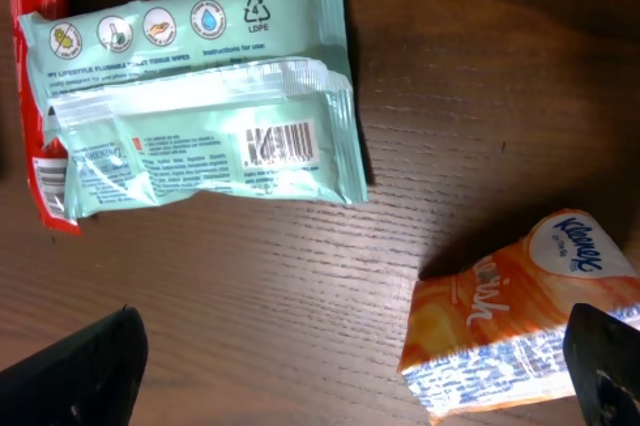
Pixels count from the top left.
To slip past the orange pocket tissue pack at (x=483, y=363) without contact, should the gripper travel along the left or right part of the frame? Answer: left
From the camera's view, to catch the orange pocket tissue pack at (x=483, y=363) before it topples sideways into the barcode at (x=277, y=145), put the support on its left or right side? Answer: left
